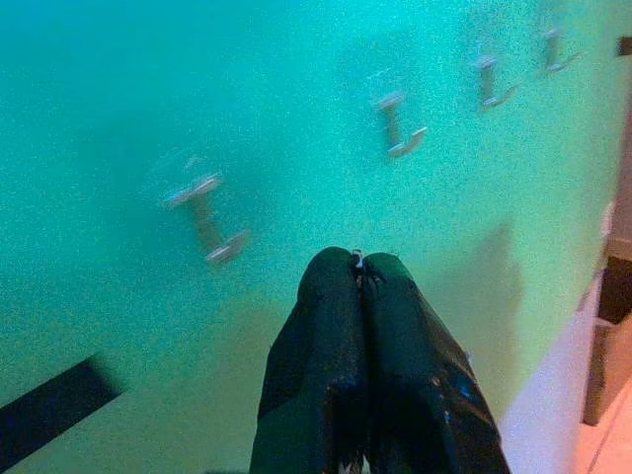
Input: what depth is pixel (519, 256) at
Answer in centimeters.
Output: 31.2 centimeters
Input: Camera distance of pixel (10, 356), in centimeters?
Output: 10.5 centimeters
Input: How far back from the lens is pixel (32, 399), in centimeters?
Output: 11.0 centimeters
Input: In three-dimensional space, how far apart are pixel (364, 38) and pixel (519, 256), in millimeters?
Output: 231 millimeters
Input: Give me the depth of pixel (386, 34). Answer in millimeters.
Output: 159 millimeters
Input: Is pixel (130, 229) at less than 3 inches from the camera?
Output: nope
